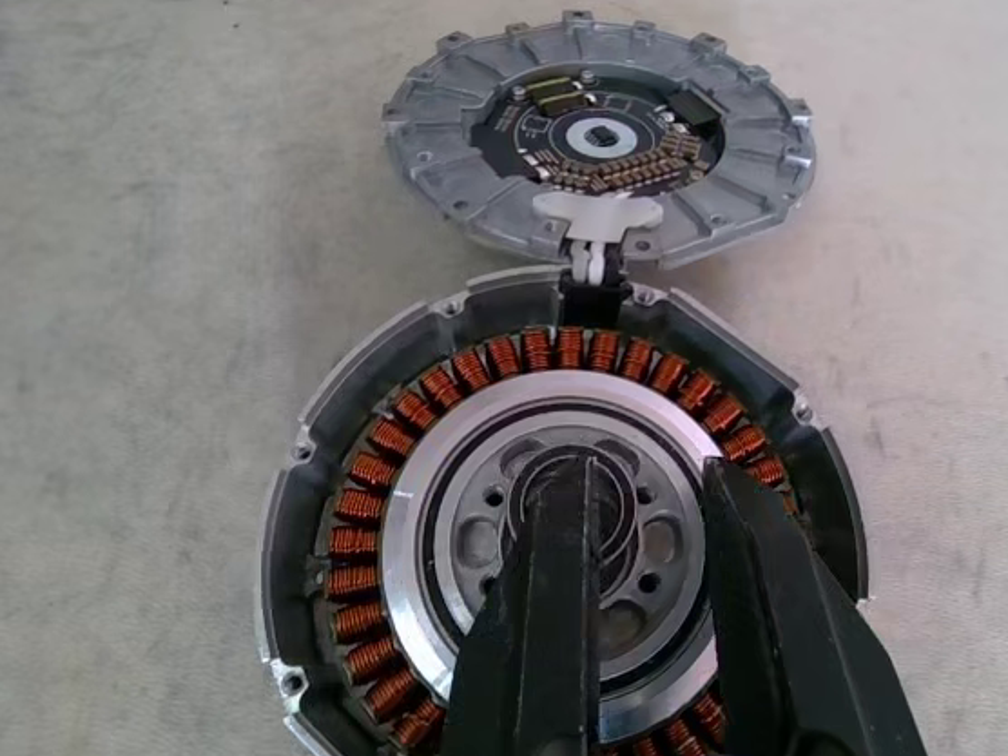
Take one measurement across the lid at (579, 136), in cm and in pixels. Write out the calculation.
Actual size: about 8.9 cm
Endpoints: (386, 127), (815, 149)
Apparent size = sqrt((815 - 386)^2 + (149 - 127)^2) = 430 px
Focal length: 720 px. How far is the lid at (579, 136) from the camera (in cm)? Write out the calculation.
Depth = focal length * actual size / apparent size = 720 * 8.9 / 430 = 14.9 cm
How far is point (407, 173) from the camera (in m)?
0.138
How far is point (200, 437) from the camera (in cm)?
13.7
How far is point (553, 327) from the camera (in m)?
0.132
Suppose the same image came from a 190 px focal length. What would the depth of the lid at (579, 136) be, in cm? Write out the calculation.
Depth = focal length * actual size / apparent size = 190 * 8.9 / 430 = 3.9 cm
